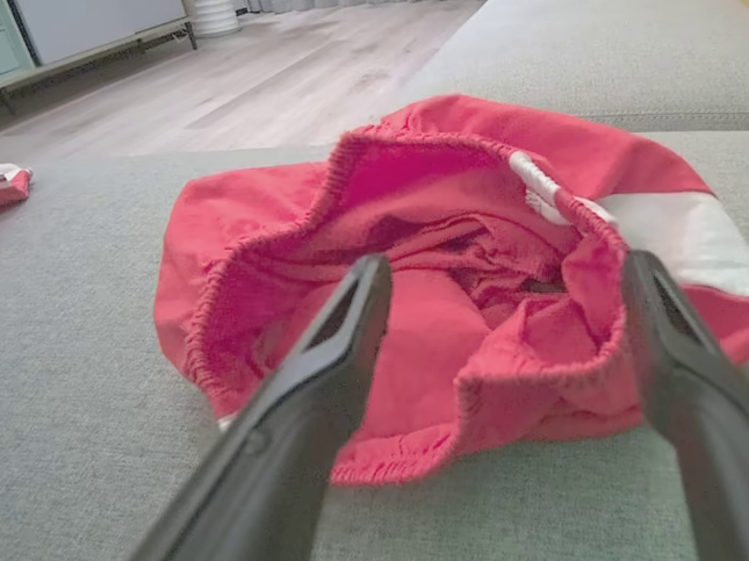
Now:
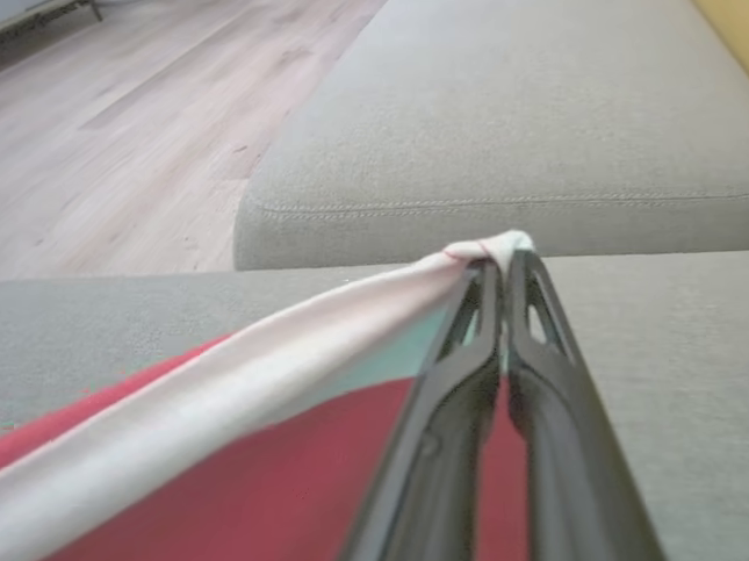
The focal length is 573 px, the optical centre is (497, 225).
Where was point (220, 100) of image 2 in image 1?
[309, 109]
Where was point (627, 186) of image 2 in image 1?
[707, 103]
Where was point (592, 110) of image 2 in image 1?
[674, 57]
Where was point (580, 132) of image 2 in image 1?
[665, 69]
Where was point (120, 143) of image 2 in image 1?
[223, 138]
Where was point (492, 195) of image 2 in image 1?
[596, 110]
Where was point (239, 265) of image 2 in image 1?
hidden
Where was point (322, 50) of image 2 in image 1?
[399, 73]
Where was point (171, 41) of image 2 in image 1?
[261, 65]
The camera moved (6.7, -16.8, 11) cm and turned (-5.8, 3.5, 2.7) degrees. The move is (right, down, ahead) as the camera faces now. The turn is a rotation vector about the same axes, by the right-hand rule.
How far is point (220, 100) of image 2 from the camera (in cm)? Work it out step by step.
Same point in image 1: (309, 109)
Lens distortion: small
Corrected for the turn = (309, 109) rotated by (5.8, -3.5, -2.7) degrees = (257, 54)
Shift in y = 54 - 100 = -46 px
Pixels from centre = 54 - 225 = -171 px
Depth = (focal length × move down - pixels from centre × move ahead) / shift = (573 × (-16.8) - (-171) × 11) / (-46) = (-9626.4 - (-1881)) / (-46) = -7745.4 / (-46) = 168.4 cm
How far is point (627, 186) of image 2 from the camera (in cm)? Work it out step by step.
Same point in image 1: (707, 103)
Lens distortion: small
Corrected for the turn = (707, 103) rotated by (5.8, -3.5, -2.7) degrees = (666, 35)
Shift in y = 35 - 186 = -151 px
Pixels from centre = 35 - 225 = -190 px
Depth = (focal length × move down - pixels from centre × move ahead) / shift = (573 × (-16.8) - (-190) × 11) / (-151) = (-9626.4 - (-2090)) / (-151) = -7536.4 / (-151) = 49.9 cm
